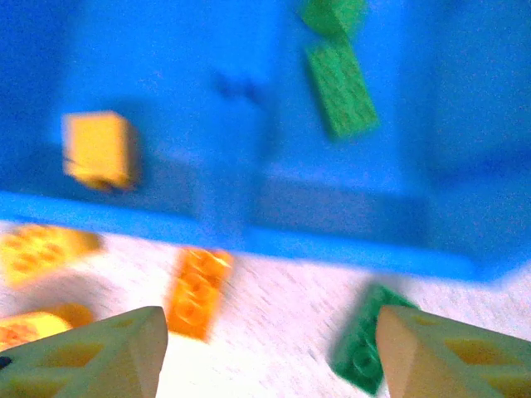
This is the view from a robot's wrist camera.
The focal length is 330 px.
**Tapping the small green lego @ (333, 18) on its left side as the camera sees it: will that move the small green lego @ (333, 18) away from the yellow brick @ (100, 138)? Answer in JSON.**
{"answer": "yes"}

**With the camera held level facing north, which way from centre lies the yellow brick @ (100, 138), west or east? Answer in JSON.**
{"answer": "west"}

